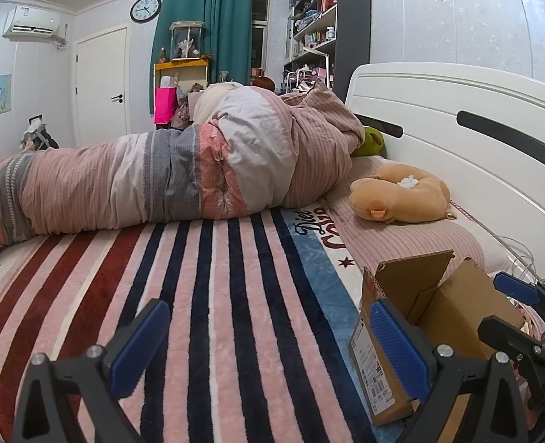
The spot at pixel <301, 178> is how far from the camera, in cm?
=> 65.2 cm
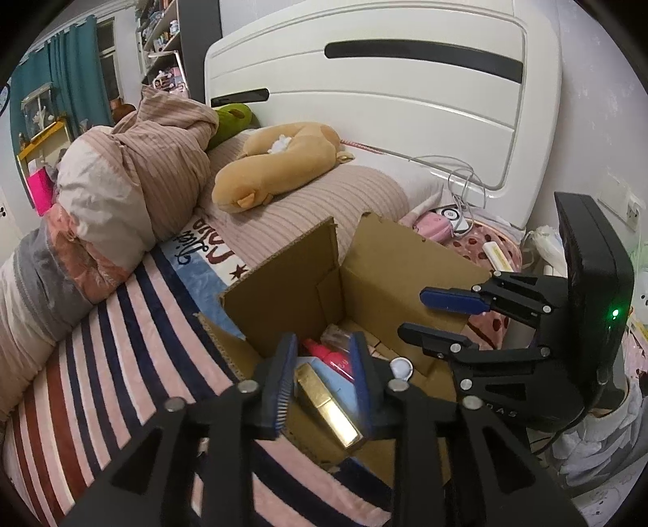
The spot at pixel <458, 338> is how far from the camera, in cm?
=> 14.2 cm
